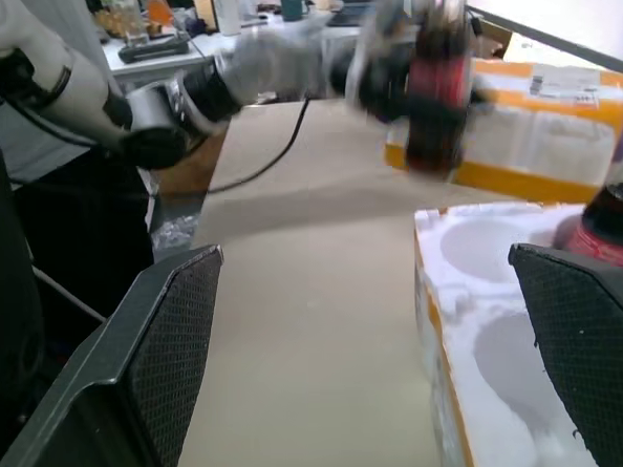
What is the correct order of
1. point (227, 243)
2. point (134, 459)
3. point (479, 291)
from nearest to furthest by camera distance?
1. point (134, 459)
2. point (479, 291)
3. point (227, 243)

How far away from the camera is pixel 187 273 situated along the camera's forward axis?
0.253 feet

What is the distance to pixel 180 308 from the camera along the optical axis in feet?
0.236

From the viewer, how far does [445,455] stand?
25.4cm

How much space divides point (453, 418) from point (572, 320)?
0.525ft

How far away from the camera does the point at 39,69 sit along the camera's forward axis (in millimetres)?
333

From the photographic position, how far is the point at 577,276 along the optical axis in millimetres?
76

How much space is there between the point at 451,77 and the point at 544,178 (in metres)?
0.211

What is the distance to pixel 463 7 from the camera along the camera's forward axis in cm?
31.3

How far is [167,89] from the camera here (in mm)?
443

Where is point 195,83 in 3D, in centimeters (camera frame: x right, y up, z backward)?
(-12.2, 15.8, -43.2)

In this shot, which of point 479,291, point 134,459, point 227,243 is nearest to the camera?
point 134,459

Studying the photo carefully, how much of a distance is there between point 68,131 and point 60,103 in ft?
0.173

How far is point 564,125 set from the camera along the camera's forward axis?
0.433m

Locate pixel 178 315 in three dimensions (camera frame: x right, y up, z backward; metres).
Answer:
(-0.023, -0.014, -0.071)

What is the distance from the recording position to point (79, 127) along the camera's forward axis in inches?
15.43

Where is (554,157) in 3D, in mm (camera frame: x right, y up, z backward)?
(263, 82, -450)

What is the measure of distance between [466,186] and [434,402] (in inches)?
12.28

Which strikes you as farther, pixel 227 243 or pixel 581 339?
pixel 227 243

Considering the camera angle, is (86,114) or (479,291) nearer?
(479,291)

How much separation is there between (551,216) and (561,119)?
0.603 feet

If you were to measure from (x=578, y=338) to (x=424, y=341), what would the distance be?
24.7 cm
